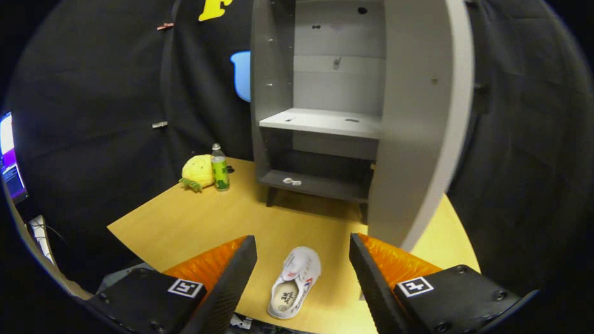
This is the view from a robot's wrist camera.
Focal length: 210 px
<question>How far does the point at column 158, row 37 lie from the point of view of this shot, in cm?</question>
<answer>72.5</answer>
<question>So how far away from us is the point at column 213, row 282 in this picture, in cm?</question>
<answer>8.4</answer>
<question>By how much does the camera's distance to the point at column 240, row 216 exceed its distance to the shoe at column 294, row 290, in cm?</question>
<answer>28.0</answer>
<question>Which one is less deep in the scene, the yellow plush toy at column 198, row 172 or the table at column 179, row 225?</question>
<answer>table</answer>
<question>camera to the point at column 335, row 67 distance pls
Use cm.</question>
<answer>66.9</answer>
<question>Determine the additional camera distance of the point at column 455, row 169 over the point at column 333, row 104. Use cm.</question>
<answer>24.1</answer>
